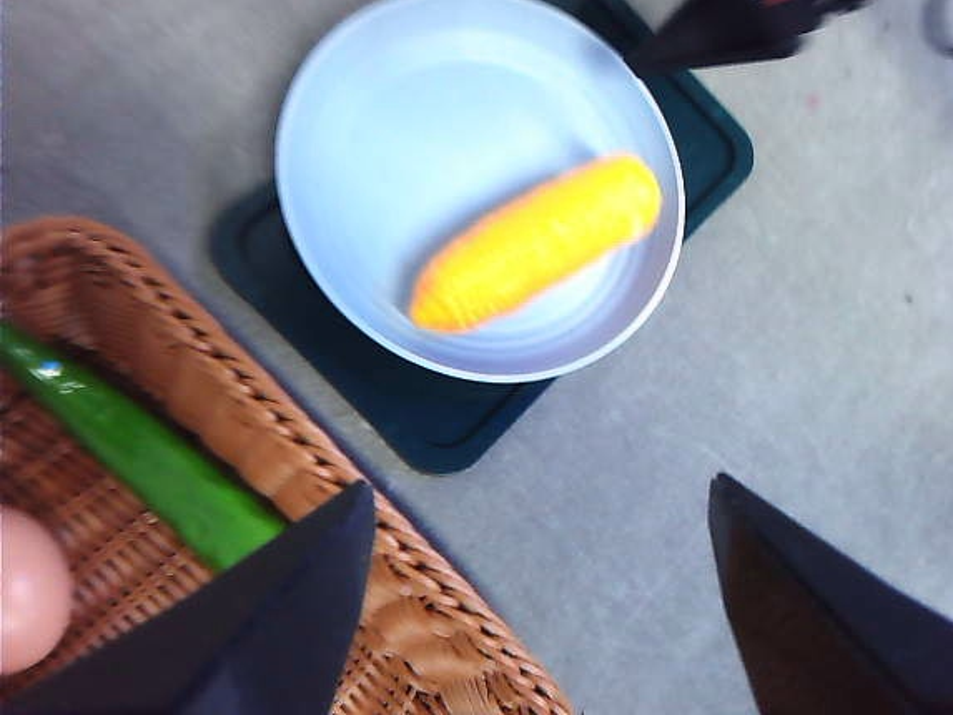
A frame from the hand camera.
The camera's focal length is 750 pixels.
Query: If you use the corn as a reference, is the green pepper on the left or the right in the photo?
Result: left
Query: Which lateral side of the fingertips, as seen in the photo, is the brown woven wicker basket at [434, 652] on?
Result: left
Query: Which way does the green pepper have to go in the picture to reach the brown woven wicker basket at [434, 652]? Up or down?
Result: down
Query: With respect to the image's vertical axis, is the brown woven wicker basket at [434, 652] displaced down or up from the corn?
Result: down
